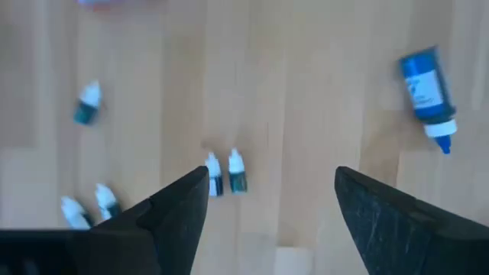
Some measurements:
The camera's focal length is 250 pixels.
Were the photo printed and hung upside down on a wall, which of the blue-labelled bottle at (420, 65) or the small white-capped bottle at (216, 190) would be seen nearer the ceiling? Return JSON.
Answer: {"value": "the small white-capped bottle"}
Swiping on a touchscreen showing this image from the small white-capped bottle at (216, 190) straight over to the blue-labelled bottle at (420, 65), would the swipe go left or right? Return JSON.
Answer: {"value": "right"}
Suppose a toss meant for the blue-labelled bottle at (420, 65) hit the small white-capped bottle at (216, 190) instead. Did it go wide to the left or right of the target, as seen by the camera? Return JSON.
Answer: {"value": "left"}
